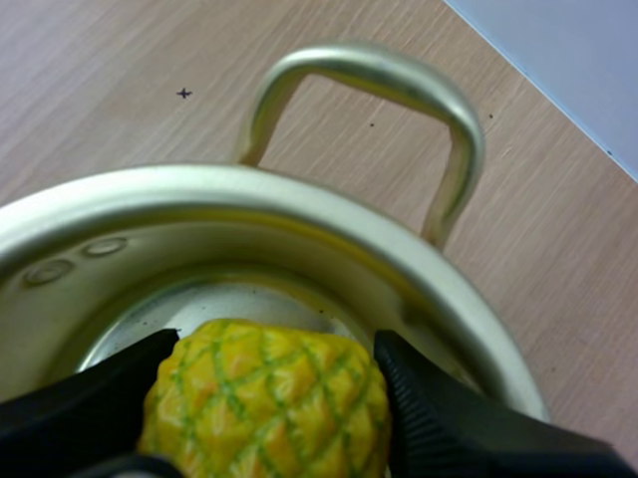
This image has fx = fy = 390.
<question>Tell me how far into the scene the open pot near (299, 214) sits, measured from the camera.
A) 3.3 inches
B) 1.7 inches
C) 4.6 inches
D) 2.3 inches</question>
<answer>A</answer>
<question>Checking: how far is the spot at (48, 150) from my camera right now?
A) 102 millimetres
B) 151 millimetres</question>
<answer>B</answer>
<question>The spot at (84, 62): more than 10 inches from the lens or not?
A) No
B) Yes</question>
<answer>A</answer>
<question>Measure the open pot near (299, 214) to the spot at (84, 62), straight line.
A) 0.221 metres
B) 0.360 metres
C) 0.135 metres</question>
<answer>C</answer>
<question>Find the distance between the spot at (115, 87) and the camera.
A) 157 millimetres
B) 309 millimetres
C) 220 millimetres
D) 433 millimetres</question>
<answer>A</answer>
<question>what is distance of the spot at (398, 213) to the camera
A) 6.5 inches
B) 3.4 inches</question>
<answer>A</answer>
